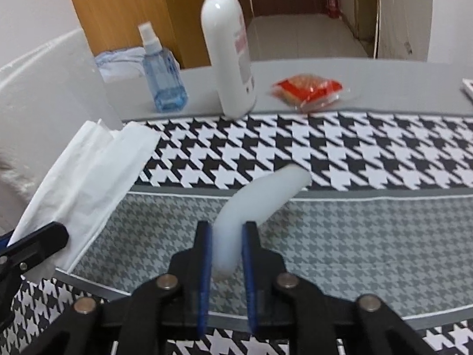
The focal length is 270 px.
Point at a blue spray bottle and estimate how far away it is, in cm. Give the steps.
Location: (161, 70)
Edge pixels: (144, 72), (177, 62)
Size in pixels = sqrt((177 - 144)^2 + (72 - 62)^2) = 34 px
True size ≈ 4.6 cm
Depth = focal length * true size / size in pixels = 270 * 4.6 / 34 = 36.5 cm
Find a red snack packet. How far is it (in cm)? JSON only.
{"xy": [307, 90], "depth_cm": 30.4}
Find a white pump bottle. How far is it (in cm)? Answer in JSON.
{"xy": [227, 52], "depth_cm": 26.9}
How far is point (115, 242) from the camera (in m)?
0.225
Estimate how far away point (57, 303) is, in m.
0.182
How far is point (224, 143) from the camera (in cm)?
29.7
